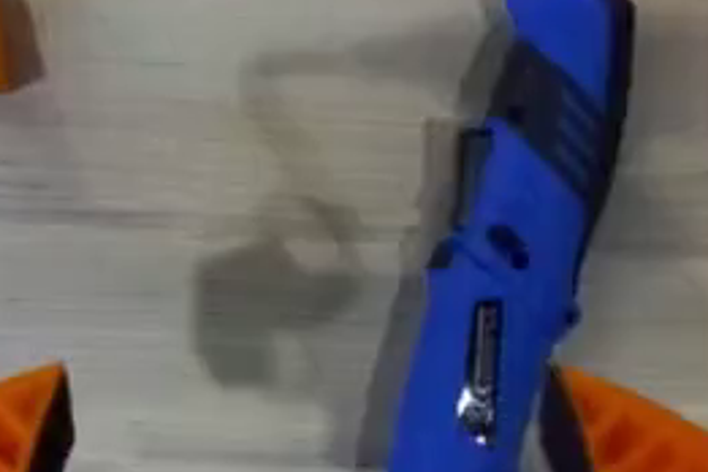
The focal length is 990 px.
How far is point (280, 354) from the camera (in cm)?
38.0
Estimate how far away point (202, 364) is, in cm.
38.2
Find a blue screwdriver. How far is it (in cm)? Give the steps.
Location: (511, 286)
Edges: (426, 267), (576, 304)
Span in pixels = √((576 − 426)² + (304 − 267)²) = 154 px
Actual span ≈ 5.3 cm
Depth = focal length × actual span ÷ span in pixels = 990 × 5.3 ÷ 154 = 34.1 cm
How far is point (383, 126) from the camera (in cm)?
36.0
